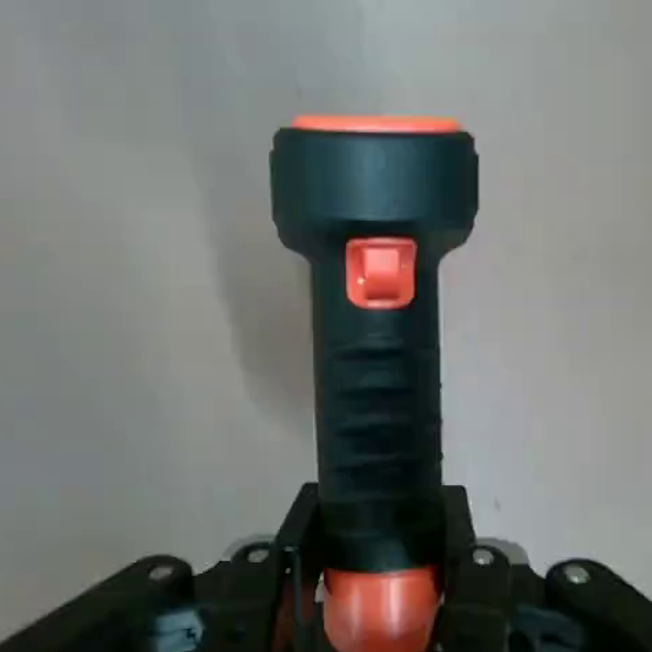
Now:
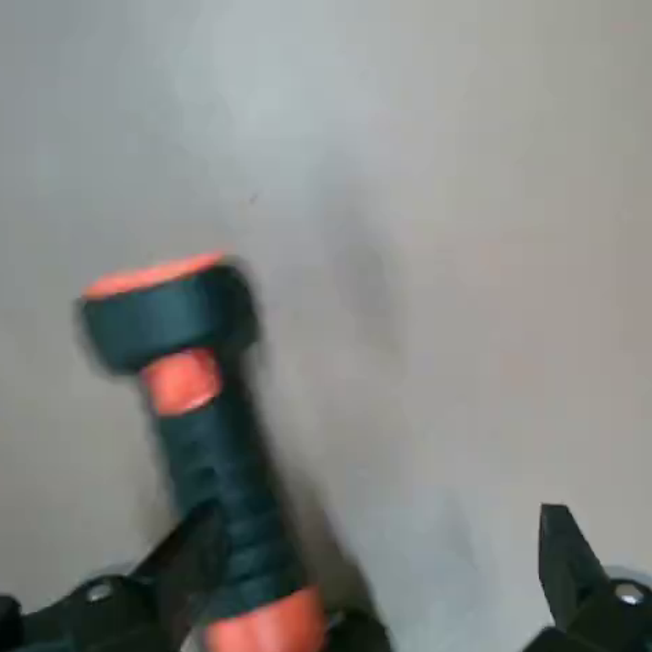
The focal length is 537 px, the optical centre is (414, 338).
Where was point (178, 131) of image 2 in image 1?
out of view
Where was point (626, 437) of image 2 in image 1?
[643, 266]
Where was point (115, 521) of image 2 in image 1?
[182, 230]
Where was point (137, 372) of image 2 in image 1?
moved
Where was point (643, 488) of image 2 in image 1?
[645, 317]
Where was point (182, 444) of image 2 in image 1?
moved
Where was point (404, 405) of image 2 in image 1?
hidden
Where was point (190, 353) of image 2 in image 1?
moved
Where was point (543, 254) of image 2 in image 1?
[611, 65]
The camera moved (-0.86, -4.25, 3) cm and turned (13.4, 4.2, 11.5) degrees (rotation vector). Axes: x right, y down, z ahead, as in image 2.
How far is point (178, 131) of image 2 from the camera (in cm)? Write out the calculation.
Same point in image 1: out of view, so can't triangulate
Depth by eye ≈ 21.4 cm
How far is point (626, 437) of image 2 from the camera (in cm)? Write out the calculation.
Same point in image 1: (643, 266)
Lens distortion: small
Without the rotation = (643, 266) rotated by (-13.4, -4.2, -11.5) degrees = (590, 353)
Disparity in y = 353 - 437 = -84 px
Pixels from centre = 353 - 338 = 15 px
Depth = (focal length · move down - pixels from centre · move ahead) / disparity = (537 · (-4.25) - 15 · 3) / (-84) = (-2282.25 - 45) / (-84) = -2327.25 / (-84) = 27.7 cm
